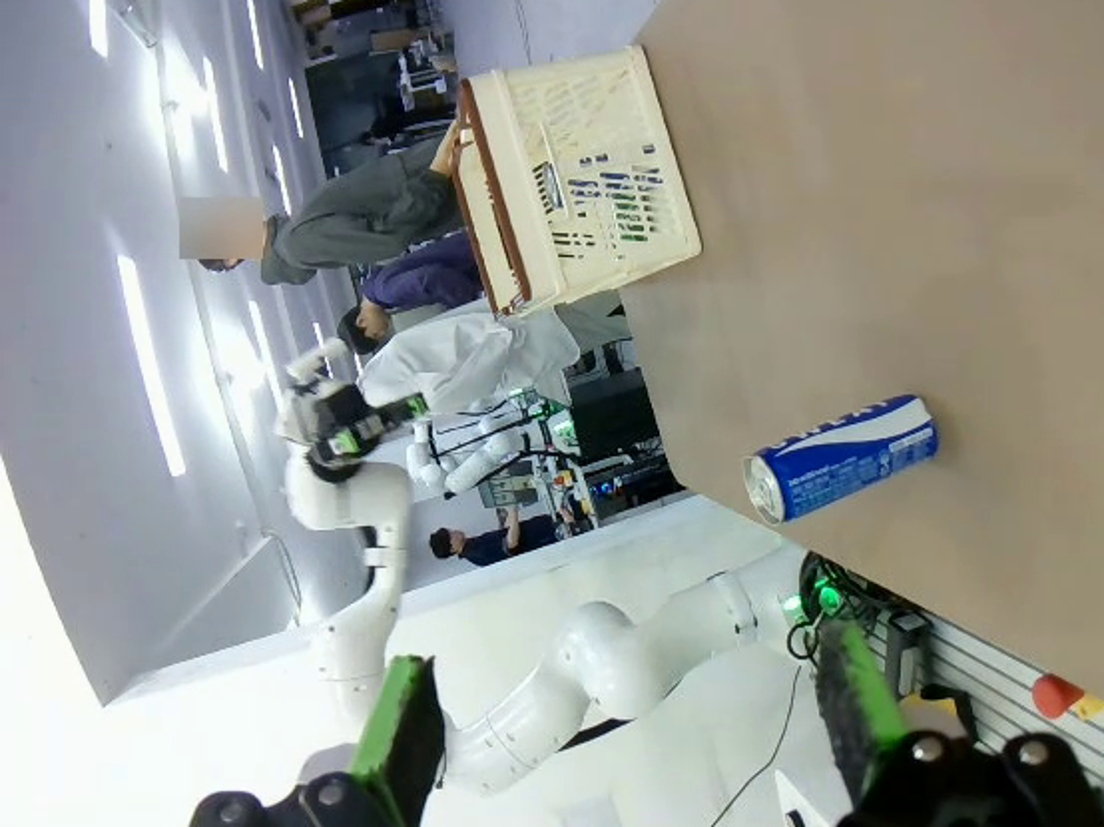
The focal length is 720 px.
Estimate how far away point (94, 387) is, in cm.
237.8
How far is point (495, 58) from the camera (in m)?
4.795
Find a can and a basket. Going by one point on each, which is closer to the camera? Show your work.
Can: pixel (851, 453), depth ≈ 46.2 cm
Basket: pixel (568, 180), depth ≈ 71.0 cm
Depths: 46.2 < 71.0
Closer to the camera: can
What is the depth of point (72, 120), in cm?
234.3
